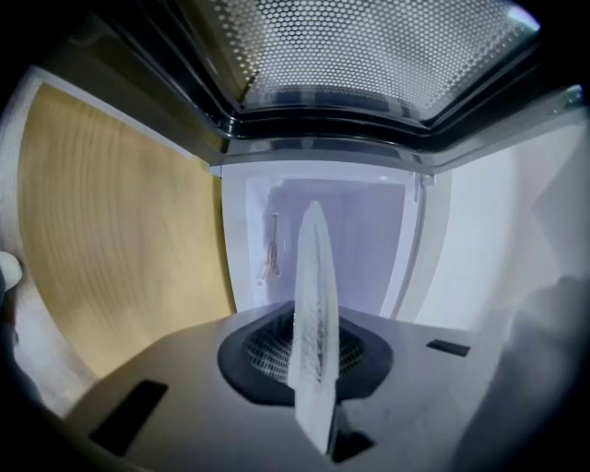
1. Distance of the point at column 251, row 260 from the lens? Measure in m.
0.162 metres
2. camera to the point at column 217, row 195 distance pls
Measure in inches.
6.2 inches
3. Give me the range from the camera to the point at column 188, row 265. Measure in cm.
11.7 centimetres
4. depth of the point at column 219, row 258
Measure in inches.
6.7 inches
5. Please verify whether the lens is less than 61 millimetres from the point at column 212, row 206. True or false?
False
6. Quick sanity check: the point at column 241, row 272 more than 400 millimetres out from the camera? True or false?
False
